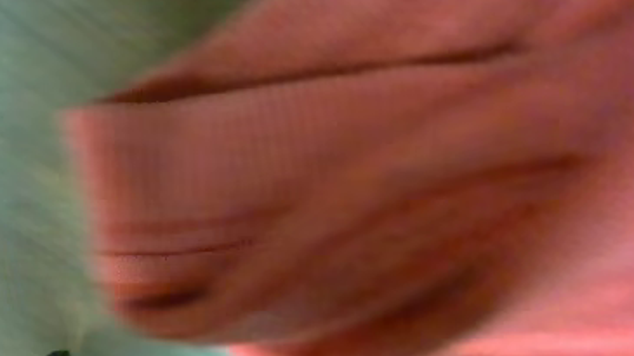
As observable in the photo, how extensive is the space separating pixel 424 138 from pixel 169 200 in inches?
1.60

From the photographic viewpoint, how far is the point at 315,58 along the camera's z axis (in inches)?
3.30

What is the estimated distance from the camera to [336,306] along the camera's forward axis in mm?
96

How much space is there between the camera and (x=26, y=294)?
9.1cm

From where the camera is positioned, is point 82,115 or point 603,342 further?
point 603,342

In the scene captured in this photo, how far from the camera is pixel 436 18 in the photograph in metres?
0.085

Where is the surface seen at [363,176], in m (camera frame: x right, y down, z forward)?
(0.007, 0.000, 0.090)

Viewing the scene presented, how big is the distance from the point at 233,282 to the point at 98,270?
0.075ft

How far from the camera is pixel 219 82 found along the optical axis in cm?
8.3

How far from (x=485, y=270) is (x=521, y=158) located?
0.061ft

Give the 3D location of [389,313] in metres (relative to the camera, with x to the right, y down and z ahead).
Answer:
(0.012, 0.023, 0.097)

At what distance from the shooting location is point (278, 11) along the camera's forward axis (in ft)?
0.262

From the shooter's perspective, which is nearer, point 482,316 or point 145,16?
point 145,16

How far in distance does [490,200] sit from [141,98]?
0.187 feet

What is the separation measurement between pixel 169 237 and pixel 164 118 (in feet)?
0.064

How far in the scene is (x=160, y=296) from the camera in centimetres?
9.2

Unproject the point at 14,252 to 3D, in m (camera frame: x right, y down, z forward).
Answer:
(-0.051, 0.013, 0.088)

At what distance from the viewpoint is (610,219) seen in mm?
95

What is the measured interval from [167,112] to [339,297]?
0.136 ft

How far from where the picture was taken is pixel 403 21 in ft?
0.277
